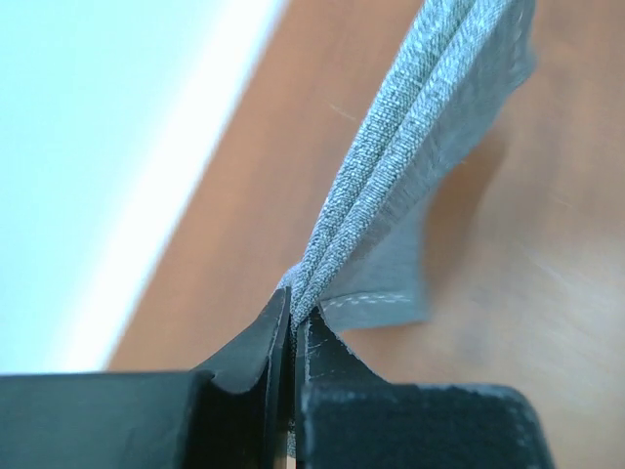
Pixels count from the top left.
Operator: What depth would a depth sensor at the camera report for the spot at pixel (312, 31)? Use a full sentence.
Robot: The spot at pixel (312, 31) lies at roughly 44.9 centimetres from the camera.
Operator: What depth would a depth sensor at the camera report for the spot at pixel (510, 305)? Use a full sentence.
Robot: The spot at pixel (510, 305) lies at roughly 31.4 centimetres from the camera.
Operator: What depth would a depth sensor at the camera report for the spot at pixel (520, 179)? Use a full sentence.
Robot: The spot at pixel (520, 179) lies at roughly 34.2 centimetres from the camera.
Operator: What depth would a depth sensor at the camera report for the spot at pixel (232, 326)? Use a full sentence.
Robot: The spot at pixel (232, 326) lies at roughly 36.8 centimetres from the camera.
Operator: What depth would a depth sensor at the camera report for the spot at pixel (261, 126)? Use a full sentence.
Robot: The spot at pixel (261, 126) lies at roughly 42.7 centimetres from the camera.
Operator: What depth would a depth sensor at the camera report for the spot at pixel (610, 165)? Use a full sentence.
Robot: The spot at pixel (610, 165) lies at roughly 32.6 centimetres from the camera.
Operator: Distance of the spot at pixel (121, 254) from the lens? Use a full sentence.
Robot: The distance from the camera to the spot at pixel (121, 254) is 40.4 centimetres.
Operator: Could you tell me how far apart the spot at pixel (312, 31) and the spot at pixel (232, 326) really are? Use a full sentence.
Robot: The spot at pixel (232, 326) lies at a distance from the spot at pixel (312, 31) of about 34.8 centimetres.
